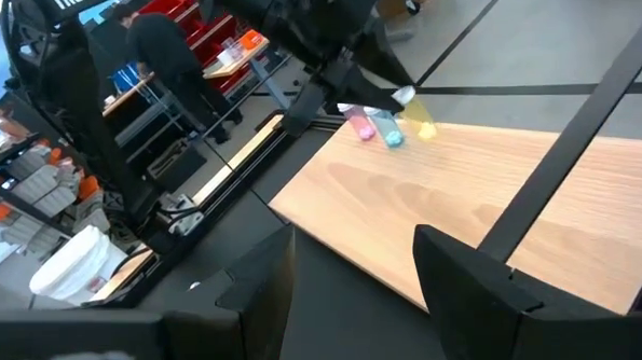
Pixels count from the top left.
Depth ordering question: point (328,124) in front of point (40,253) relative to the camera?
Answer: yes
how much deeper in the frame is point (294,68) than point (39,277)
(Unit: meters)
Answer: approx. 1.57 meters
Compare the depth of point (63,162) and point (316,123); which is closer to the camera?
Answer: point (316,123)
